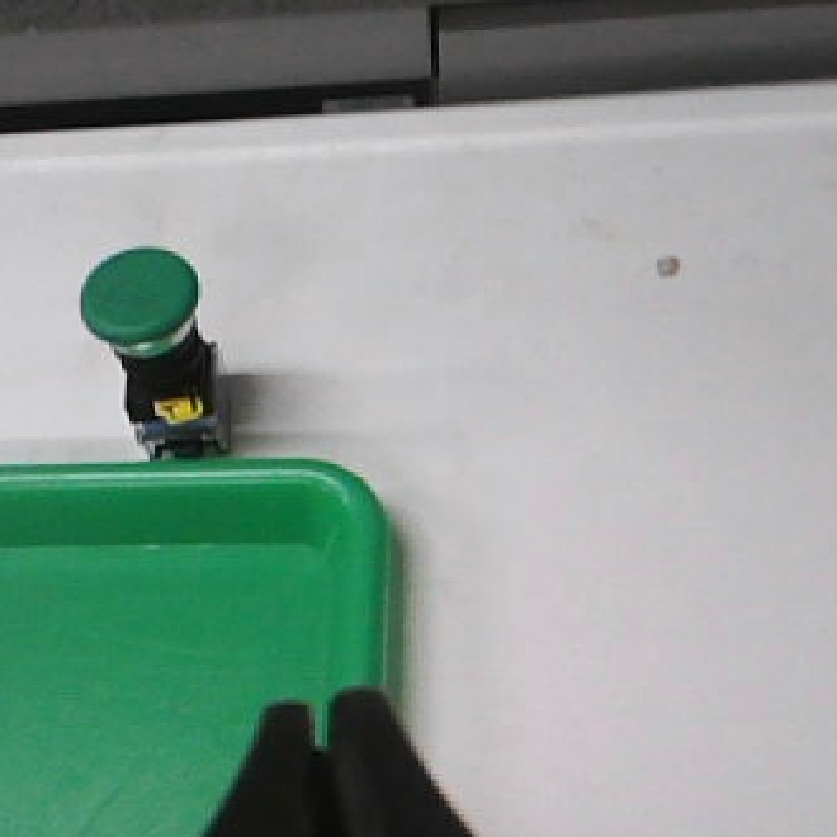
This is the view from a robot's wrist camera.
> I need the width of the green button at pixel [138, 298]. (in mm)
Approx. 37 millimeters.
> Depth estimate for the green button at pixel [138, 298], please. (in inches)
Approx. 15.4 inches.
